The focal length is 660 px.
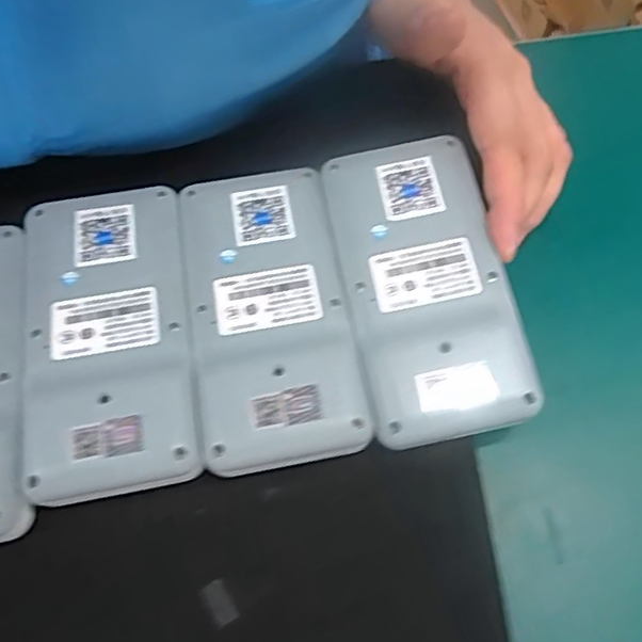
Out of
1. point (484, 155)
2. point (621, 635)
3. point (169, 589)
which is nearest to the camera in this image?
point (169, 589)

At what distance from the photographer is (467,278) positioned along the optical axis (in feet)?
0.829

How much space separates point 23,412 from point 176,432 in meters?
0.056

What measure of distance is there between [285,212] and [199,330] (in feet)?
0.199

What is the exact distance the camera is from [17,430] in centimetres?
24.1

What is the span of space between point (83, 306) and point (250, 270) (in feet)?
0.214

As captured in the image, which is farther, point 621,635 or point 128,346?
point 621,635

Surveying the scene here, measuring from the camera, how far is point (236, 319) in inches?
10.08

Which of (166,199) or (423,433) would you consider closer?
(423,433)

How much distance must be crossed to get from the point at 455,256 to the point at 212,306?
0.097 meters

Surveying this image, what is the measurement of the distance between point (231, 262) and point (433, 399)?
97 mm

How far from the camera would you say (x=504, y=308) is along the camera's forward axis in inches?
9.80

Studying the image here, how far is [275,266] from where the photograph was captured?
10.46 inches

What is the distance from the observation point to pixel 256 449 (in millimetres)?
236

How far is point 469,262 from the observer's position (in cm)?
25.4

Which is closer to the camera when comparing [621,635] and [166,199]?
[166,199]

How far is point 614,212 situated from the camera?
22.31 inches

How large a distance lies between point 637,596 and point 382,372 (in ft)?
1.258

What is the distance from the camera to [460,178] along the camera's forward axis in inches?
10.50

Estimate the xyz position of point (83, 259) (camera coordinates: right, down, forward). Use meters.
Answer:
(-0.094, -0.026, 0.267)

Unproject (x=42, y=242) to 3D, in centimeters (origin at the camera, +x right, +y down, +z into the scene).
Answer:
(-11.3, -3.3, 27.2)

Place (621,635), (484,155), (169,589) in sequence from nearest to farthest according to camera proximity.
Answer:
(169,589) → (484,155) → (621,635)

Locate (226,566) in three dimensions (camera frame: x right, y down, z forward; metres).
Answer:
(-0.033, 0.086, 0.239)
